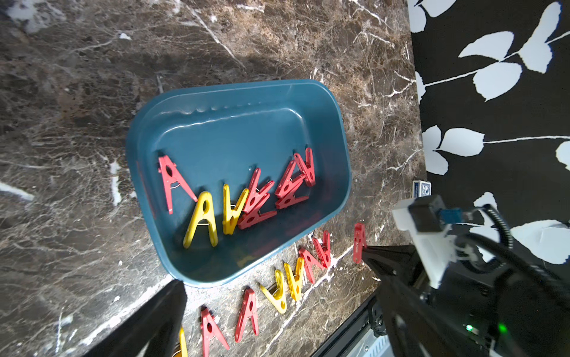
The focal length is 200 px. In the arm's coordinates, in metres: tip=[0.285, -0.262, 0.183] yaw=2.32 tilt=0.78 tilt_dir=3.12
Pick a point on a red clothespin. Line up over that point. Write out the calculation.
Red clothespin: pixel (171, 175)
Going straight down, the gripper lands at: (200, 228)
Offset right in the picture ≈ -0.031 m
Offset up in the picture ≈ 0.056 m
Picture right, in the arm's axes = (cos(yaw), sin(yaw)) = (cos(2.32), sin(2.32)) = (-0.681, 0.732)
Picture up, in the arm's axes = (-sin(yaw), cos(yaw)) = (-0.732, -0.681)
Move = offset right × picture right + offset up × picture up = -0.031 × (-0.681, 0.732) + 0.056 × (-0.732, -0.681) = (-0.020, -0.061) m
Goal = tip + move = (0.285, -0.262) + (-0.020, -0.061) = (0.265, -0.323) m
Distance to move = √((-0.020)² + (-0.061)²) = 0.064 m
Lined up to begin with (within 0.02 m)? 0.064 ≥ 0.02, so no
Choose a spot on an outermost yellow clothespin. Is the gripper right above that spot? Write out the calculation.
Outermost yellow clothespin: pixel (204, 206)
Going straight down, the gripper lands at: (200, 228)
Offset right in the picture ≈ 0.005 m
Offset up in the picture ≈ 0.024 m
Picture right, in the arm's axes = (cos(yaw), sin(yaw)) = (cos(2.32), sin(2.32)) = (-0.681, 0.732)
Picture up, in the arm's axes = (-sin(yaw), cos(yaw)) = (-0.732, -0.681)
Move = offset right × picture right + offset up × picture up = 0.005 × (-0.681, 0.732) + 0.024 × (-0.732, -0.681) = (-0.021, -0.013) m
Goal = tip + move = (0.285, -0.262) + (-0.021, -0.013) = (0.264, -0.275) m
Distance to move = √((-0.021)² + (-0.013)²) = 0.025 m
Lined up (within 0.02 m)? 0.025 ≥ 0.02, so no
